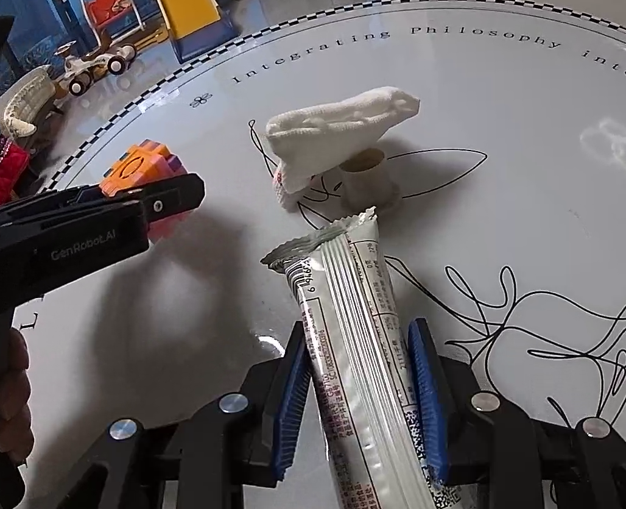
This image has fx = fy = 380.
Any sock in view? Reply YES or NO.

YES

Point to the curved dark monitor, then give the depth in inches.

I can't find the curved dark monitor in this picture.

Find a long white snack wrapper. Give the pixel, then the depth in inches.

[360, 359], 3.9 inches

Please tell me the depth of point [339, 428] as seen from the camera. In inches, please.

About 3.6 inches

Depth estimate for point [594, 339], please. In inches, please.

About 4.5 inches

